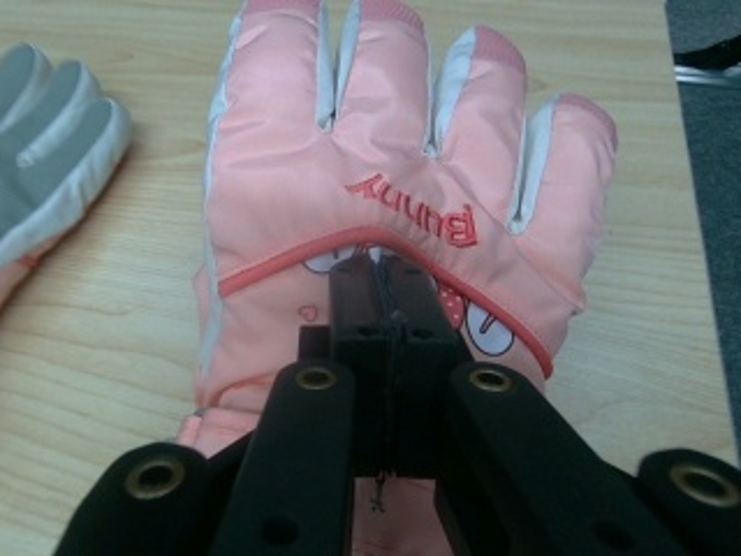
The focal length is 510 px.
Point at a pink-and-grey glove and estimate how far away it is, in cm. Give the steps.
Pixel: (367, 158)
Opposite edges: (207, 218), (592, 252)
Apparent size = sqrt((592 - 207)^2 + (252 - 218)^2) = 386 px
Actual size: about 10.2 cm
Distance = focal length * actual size / apparent size = 510 * 10.2 / 386 = 13.5 cm
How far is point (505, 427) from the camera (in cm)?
6.2
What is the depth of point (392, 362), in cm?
8.0
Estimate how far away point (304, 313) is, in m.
0.12
